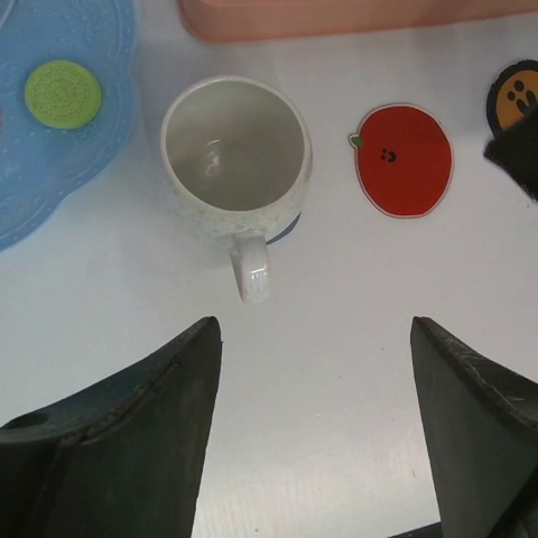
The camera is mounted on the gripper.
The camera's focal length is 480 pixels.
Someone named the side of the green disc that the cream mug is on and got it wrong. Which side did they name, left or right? Left
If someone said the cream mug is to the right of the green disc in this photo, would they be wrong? No
